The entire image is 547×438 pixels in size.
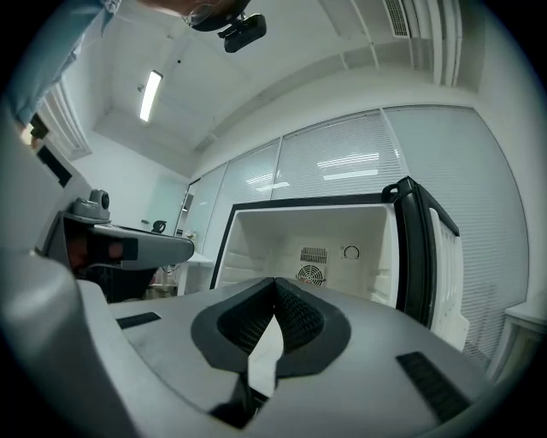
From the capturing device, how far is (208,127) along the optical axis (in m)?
2.460

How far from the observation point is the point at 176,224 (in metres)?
2.942

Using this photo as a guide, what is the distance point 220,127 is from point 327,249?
3.294m

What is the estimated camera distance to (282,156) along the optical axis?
1.306 m

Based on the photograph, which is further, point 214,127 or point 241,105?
point 214,127

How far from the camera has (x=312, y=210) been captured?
25.7 cm

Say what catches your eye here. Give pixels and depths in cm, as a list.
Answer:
- fan grille (312, 275): 38.4 cm

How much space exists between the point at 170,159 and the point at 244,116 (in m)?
2.312

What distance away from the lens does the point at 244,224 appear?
0.386 m

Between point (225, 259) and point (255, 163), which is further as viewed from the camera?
point (255, 163)

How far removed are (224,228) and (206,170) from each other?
1745 millimetres

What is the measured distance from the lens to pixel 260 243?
43.9cm

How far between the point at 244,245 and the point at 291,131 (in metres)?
1.464

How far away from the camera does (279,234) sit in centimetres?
47.6

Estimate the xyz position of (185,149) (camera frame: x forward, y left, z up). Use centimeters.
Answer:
(307.5, 257.4, 188.5)

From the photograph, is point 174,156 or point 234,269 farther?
point 174,156

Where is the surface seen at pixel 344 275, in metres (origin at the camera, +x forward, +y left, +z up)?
(0.336, -0.206, -0.180)

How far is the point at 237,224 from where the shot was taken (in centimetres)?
36.6
